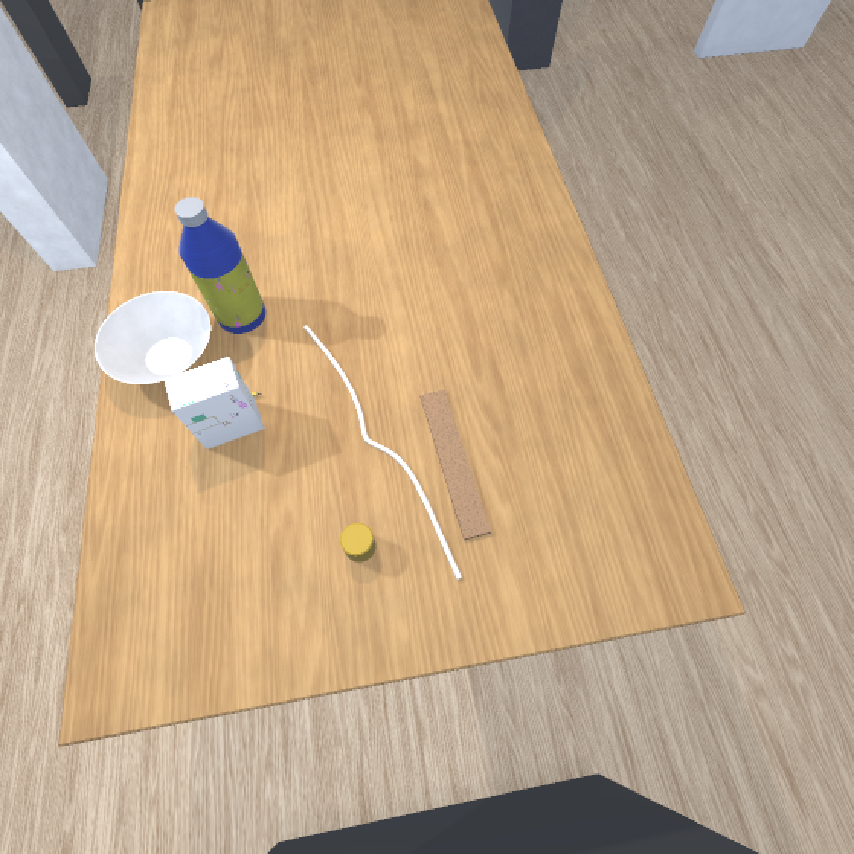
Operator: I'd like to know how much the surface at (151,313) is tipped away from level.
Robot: 49°
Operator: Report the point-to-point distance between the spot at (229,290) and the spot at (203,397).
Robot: 15.7 centimeters
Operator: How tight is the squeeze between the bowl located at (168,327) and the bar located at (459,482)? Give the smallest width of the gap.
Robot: 26.5 centimeters
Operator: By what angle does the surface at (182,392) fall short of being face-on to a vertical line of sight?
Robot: 0°
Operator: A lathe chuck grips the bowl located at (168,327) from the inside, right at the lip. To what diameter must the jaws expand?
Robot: 13.5 centimeters
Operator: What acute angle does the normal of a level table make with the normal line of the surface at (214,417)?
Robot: 90°
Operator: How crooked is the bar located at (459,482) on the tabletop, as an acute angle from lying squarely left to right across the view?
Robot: 75°
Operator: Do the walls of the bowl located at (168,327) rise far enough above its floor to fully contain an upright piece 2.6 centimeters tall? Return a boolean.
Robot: True
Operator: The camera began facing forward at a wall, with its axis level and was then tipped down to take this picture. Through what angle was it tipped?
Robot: 64°
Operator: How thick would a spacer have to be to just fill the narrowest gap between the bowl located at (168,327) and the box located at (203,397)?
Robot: 3.9 centimeters
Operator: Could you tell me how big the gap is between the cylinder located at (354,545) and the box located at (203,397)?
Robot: 17.2 centimeters
